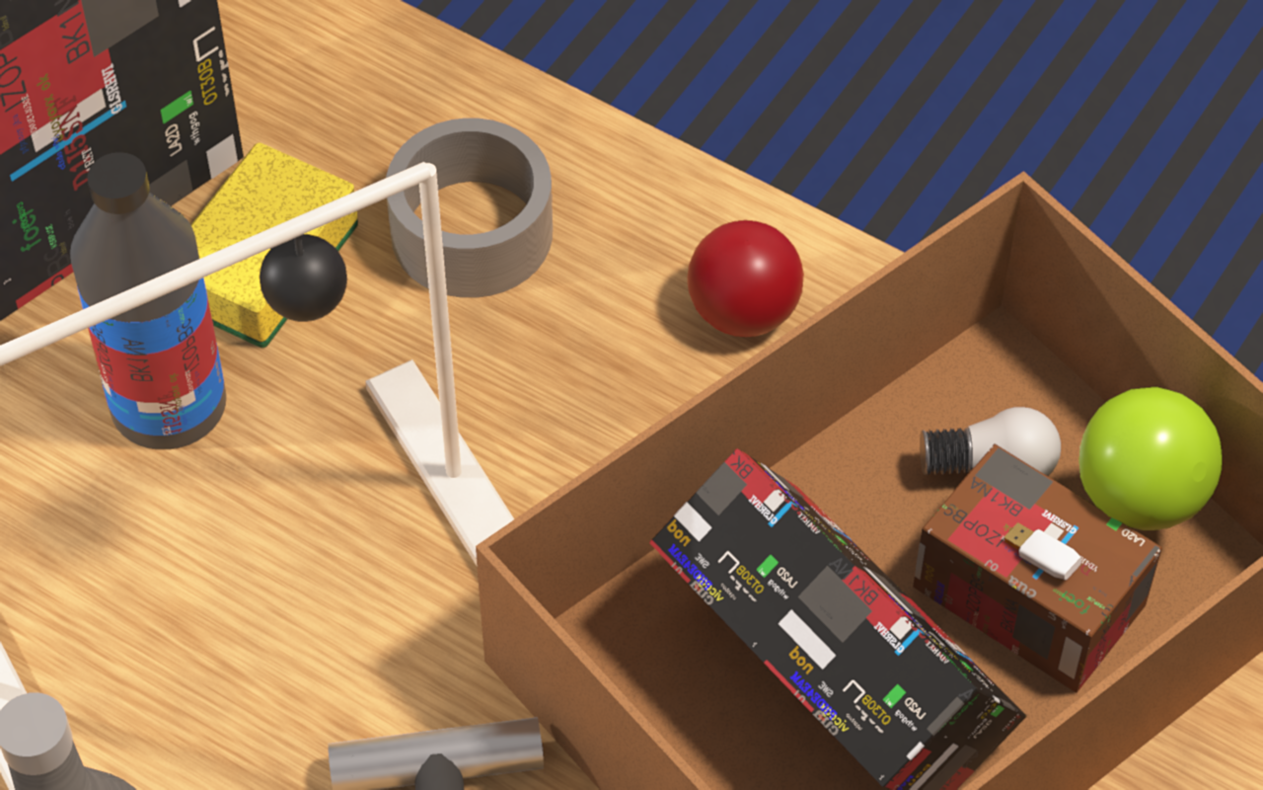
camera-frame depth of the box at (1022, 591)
5.1 feet

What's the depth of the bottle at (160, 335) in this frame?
5.2 feet

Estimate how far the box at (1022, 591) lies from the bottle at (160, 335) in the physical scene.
1.6 feet

